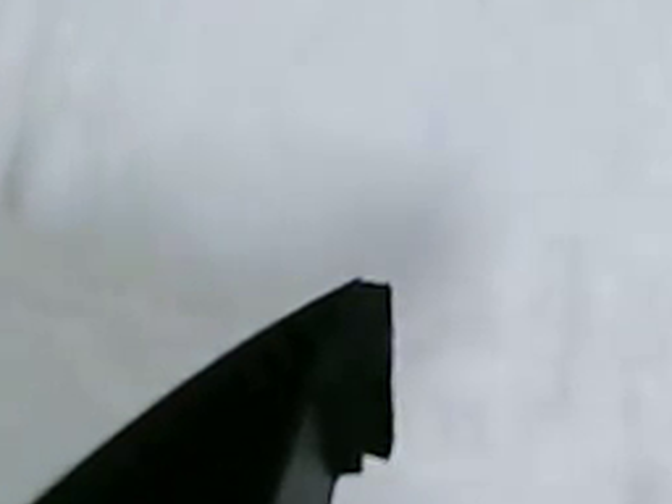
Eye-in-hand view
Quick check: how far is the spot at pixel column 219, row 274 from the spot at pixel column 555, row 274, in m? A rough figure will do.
roughly 0.05 metres
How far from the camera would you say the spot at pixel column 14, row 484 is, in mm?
roughly 177 millimetres
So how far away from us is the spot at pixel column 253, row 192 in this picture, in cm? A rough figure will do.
roughly 18 centimetres
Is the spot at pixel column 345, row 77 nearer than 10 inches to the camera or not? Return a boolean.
true
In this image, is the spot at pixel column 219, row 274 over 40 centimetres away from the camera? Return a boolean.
false
